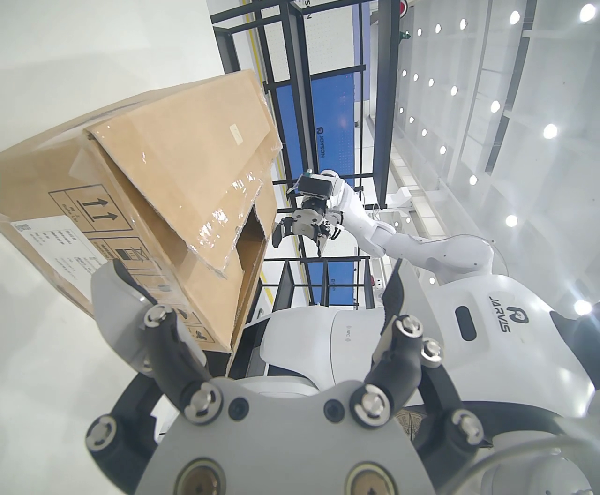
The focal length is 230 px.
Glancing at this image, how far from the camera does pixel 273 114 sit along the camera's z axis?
2.789 metres

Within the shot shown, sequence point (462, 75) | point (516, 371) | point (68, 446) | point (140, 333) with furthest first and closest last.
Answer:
point (462, 75)
point (516, 371)
point (68, 446)
point (140, 333)

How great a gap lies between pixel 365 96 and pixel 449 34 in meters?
5.340

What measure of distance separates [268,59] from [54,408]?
3238 mm

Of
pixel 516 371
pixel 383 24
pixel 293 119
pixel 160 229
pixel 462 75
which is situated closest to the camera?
pixel 160 229

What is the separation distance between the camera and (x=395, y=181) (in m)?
6.239

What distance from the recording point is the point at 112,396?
0.262 meters

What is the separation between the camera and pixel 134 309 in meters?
0.078

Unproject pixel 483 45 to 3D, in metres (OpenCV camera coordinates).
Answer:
(4.273, -4.492, 4.290)

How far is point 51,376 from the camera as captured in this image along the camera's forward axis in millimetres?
206

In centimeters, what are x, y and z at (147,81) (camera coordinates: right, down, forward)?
(-21.6, -26.4, 32.9)

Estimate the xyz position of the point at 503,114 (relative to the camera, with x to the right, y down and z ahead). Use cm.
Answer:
(457.7, -291.0, 432.4)

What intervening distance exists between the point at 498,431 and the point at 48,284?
2.098 ft

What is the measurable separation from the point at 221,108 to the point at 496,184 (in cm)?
680.5

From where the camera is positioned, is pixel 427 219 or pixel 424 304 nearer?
pixel 424 304

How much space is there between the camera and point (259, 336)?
678 mm

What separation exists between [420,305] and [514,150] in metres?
6.595

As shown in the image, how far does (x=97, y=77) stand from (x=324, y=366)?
621mm

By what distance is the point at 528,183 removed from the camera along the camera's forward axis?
4040 mm

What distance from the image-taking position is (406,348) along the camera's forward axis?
0.233 ft

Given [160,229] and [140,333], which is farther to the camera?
[160,229]

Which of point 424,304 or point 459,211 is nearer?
point 424,304

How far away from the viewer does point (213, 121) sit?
202mm
